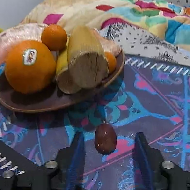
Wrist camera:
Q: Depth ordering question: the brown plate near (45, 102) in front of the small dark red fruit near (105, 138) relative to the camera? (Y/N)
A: N
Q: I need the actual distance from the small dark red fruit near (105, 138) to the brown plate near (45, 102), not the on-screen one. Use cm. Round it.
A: 8 centimetres
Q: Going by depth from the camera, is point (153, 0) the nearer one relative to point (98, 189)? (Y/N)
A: N
